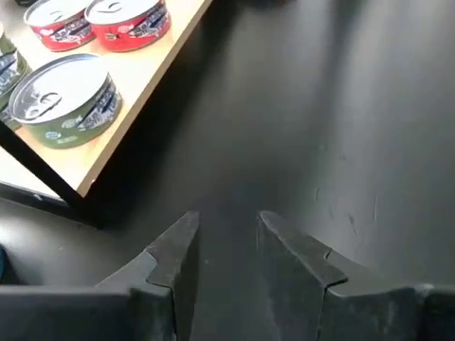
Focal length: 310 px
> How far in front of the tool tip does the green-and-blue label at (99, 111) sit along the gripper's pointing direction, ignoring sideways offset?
15.2cm
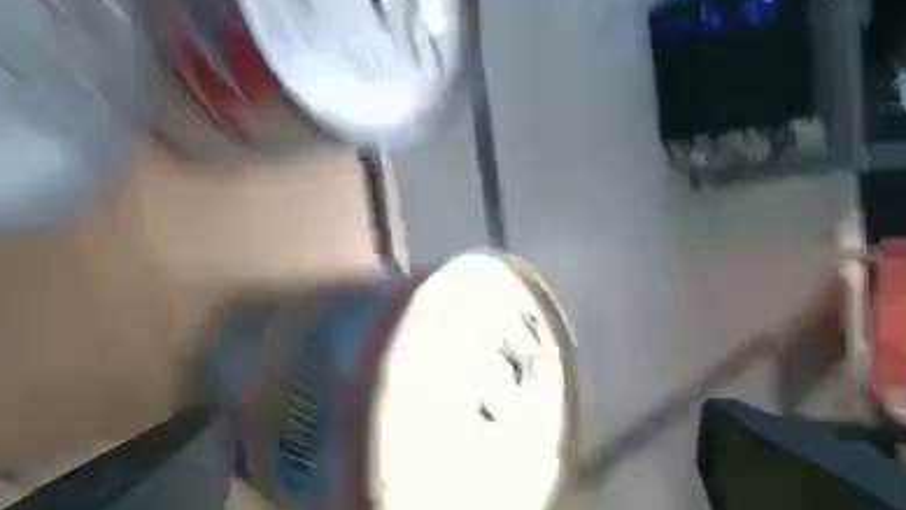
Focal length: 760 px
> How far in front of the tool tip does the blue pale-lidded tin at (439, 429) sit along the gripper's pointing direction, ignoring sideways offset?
5.1cm
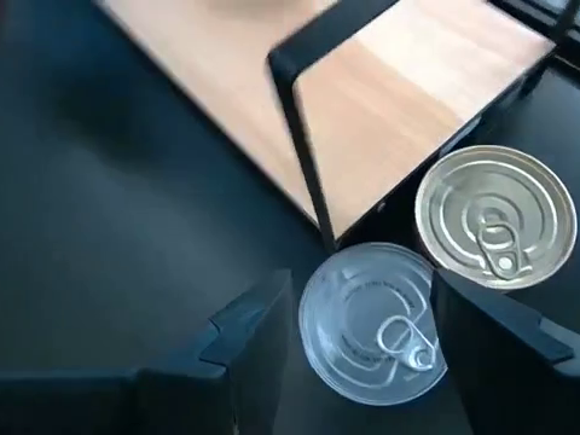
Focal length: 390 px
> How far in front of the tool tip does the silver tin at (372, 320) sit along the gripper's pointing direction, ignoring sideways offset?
8.6cm
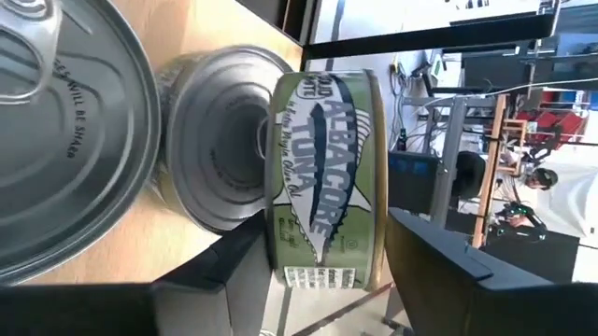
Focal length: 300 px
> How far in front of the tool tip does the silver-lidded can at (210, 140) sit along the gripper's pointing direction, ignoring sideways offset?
0.6cm
